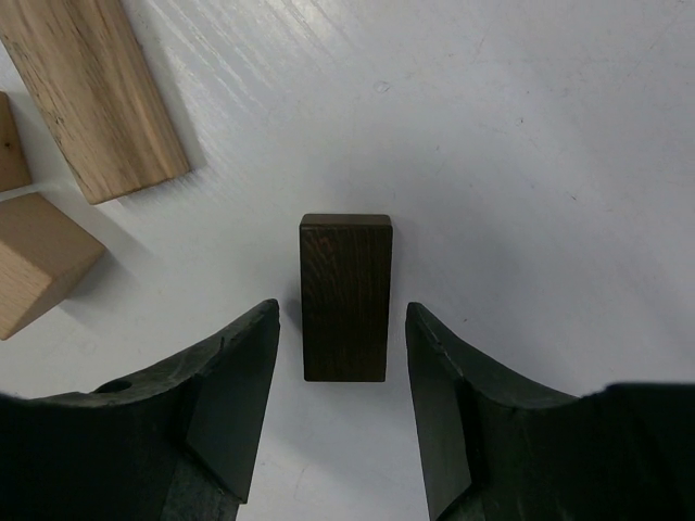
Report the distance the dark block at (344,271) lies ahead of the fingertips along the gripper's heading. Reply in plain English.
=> It's 0.2 inches.
